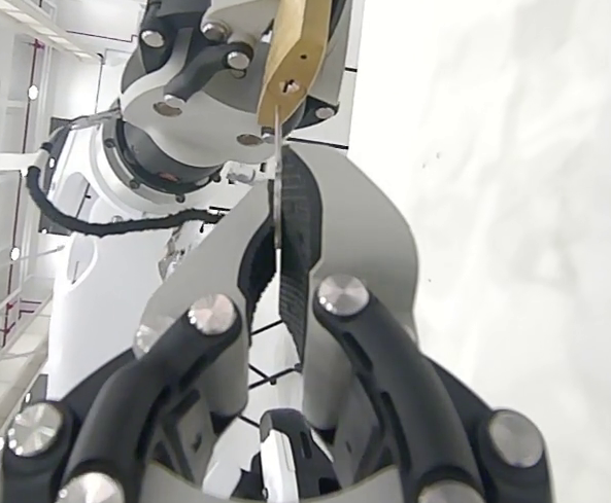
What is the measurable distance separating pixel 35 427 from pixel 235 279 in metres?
0.04

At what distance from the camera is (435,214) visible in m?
0.40

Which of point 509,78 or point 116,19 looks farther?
point 116,19

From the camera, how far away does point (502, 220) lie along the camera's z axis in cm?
31.9

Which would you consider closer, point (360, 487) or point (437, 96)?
point (360, 487)

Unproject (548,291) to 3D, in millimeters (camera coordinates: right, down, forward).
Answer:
(130, 20, 281)

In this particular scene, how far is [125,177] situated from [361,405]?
8.12 inches

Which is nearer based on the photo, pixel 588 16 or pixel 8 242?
pixel 588 16

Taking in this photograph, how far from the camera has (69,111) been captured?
5769 millimetres

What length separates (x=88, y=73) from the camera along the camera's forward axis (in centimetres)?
568.7

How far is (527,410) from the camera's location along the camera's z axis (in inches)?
11.67

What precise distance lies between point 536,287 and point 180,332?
0.26 meters

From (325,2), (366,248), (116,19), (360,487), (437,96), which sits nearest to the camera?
(360,487)

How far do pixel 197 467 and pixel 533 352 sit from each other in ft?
0.82

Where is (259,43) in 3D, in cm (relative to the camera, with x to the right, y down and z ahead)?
(-1.4, -7.1, 16.3)

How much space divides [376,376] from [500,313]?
10.42 inches

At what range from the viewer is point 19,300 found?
582.4cm

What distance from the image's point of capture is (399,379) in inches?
3.10

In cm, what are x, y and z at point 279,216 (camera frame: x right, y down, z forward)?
(-0.5, -0.8, 11.4)

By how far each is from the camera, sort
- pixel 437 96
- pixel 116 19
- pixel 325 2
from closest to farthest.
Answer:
pixel 325 2, pixel 437 96, pixel 116 19

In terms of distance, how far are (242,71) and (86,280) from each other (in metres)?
0.19

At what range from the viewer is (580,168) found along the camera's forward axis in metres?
0.26

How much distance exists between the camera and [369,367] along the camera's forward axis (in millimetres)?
81
